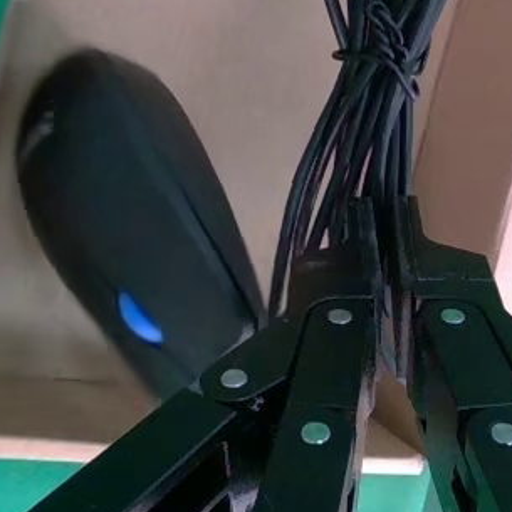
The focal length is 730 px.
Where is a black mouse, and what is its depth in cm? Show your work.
Position in the image: (120, 188)
Edges: (52, 262), (214, 172)
Span in the image = √((214 - 52)² + (262 - 172)²) = 185 px
Real span ≈ 5.4 cm
Distance from the camera = focal length · real span / span in the image = 730 · 5.4 / 185 = 21.3 cm
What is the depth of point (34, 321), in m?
0.239
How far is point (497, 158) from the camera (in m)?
0.288
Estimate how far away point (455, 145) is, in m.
0.302
